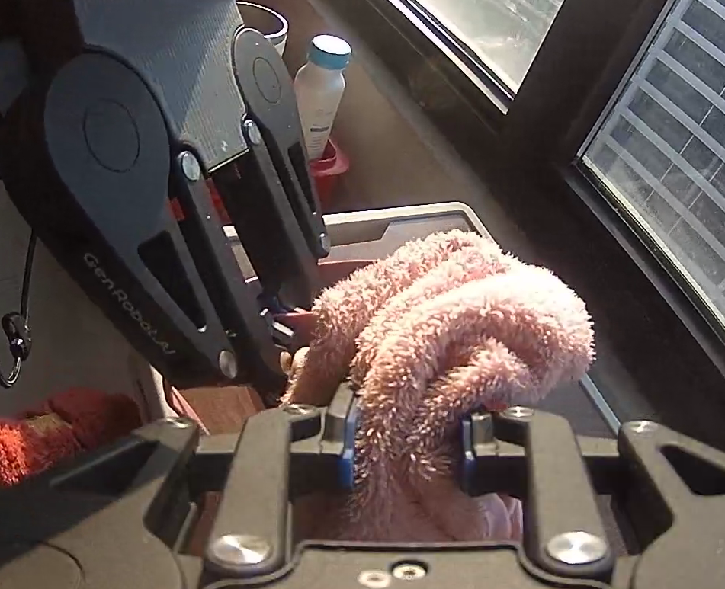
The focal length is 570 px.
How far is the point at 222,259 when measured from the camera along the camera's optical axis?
137 mm

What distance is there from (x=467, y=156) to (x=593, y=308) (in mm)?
200

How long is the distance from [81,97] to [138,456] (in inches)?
2.74

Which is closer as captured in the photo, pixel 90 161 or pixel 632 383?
pixel 90 161

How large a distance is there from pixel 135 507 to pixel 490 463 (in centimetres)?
6.3

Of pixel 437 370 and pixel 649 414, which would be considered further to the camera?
pixel 649 414

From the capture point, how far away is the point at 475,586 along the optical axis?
5.4 cm

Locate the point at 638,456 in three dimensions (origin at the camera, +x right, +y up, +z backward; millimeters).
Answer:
(42, -26, -78)

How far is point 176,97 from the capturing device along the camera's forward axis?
130 mm

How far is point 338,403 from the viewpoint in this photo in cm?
11.8

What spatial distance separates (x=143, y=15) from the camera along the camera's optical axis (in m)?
0.119

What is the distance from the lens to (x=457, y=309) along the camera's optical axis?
0.125 meters

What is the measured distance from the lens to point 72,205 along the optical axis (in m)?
0.099

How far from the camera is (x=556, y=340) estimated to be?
0.123 m

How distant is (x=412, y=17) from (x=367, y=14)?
0.083 m

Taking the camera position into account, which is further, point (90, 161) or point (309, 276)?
point (309, 276)

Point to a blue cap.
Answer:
(330, 51)

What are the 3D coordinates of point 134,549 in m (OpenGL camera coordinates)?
(-0.027, -0.030, -0.057)

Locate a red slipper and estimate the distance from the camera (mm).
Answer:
(42, 427), 377 mm
